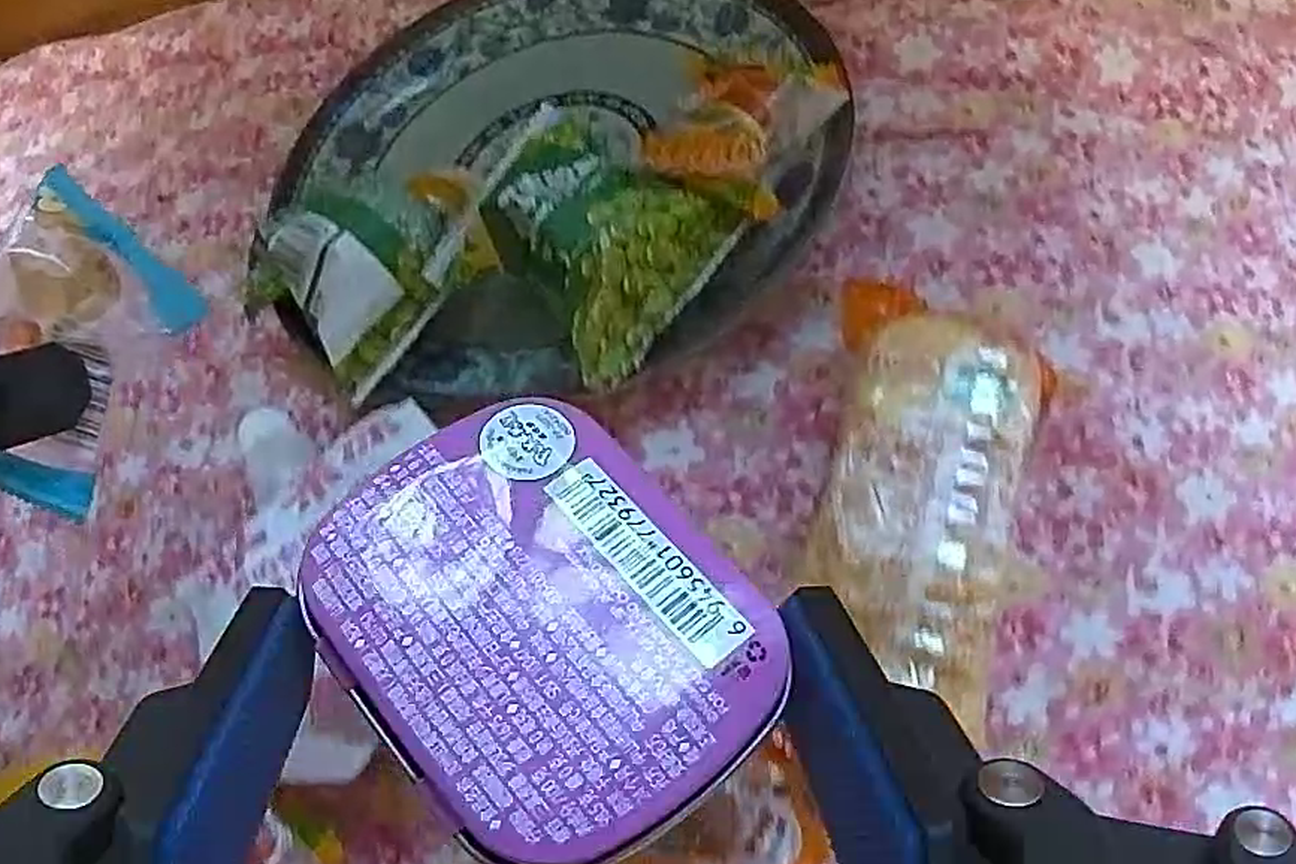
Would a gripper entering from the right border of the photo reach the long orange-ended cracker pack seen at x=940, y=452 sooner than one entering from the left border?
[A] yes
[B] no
A
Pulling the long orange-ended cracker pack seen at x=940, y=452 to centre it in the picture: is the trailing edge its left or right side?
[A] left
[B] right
B
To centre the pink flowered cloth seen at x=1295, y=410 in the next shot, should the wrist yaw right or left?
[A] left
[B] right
B
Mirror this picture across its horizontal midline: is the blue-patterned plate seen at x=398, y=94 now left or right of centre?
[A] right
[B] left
B
